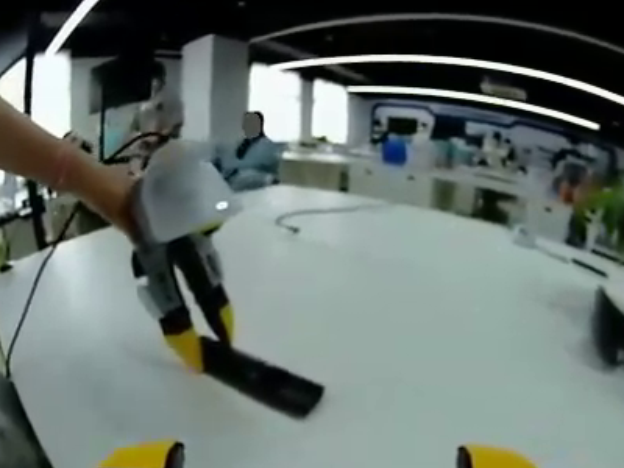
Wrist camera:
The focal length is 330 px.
Question: What's the range from the camera to the spot at pixel <99, 166>? Use centimetres. Round it. Write numbers in words.
Answer: Twenty-five centimetres.

Question: From the viewpoint of this shot, is the spot at pixel <420, 177> under 100 centimetres away? (yes/no)
Answer: No.

Question: Which one is more distant from the lens: the spot at pixel <362, 253> or the spot at pixel <289, 223>?
Answer: The spot at pixel <289, 223>.

